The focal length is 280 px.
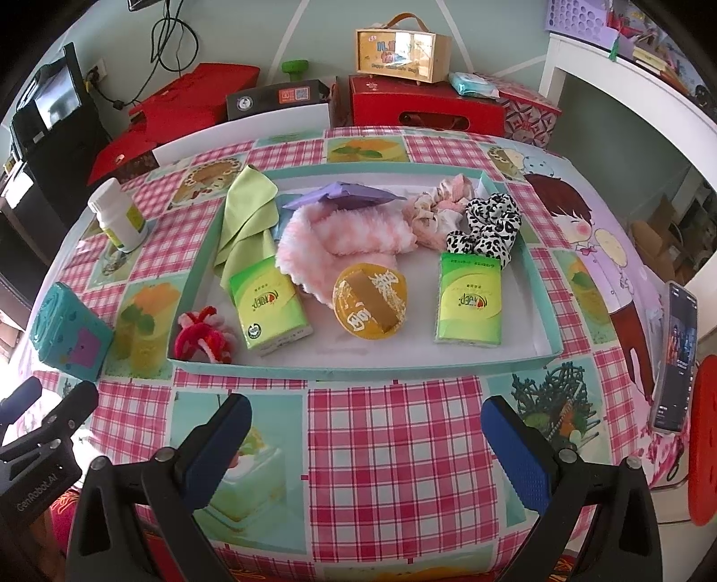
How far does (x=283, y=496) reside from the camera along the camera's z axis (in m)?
0.14

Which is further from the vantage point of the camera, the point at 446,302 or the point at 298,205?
the point at 298,205

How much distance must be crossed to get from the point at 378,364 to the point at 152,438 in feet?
0.65

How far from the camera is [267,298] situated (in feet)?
0.60

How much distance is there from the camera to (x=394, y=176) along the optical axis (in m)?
0.28

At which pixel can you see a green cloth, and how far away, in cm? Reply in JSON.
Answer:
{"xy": [247, 220], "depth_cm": 23.0}

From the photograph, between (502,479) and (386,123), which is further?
(386,123)

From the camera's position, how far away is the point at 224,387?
0.18 m

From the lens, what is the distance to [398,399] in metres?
0.18

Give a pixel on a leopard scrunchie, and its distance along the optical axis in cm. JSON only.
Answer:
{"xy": [489, 228], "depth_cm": 21.6}

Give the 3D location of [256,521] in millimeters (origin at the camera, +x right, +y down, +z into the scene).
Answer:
(-71, 137, 134)

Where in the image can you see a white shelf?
(628, 90)

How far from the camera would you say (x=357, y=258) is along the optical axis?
0.21 metres

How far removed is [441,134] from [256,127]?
0.34 metres

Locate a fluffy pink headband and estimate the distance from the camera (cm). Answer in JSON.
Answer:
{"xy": [345, 237], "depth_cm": 20.7}

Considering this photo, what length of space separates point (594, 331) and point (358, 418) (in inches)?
9.05

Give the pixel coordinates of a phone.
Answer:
[675, 358]

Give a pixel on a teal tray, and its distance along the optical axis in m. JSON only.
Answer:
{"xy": [359, 370], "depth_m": 0.167}

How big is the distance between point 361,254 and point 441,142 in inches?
11.53

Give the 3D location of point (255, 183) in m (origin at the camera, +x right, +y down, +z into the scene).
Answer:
(-0.108, -0.131, 0.236)

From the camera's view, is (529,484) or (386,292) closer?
(529,484)

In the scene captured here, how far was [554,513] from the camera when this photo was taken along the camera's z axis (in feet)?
0.13

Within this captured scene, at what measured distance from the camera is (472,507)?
13.7 centimetres
